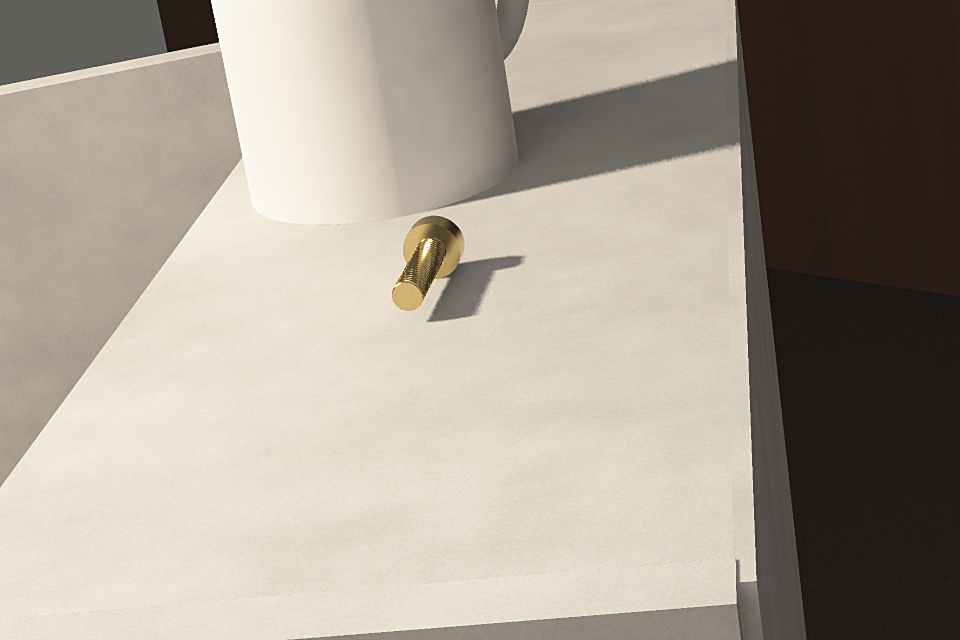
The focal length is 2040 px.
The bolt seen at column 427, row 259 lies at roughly 511 millimetres from the camera.
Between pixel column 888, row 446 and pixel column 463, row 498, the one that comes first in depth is pixel column 463, row 498.
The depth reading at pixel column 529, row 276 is 520 millimetres.
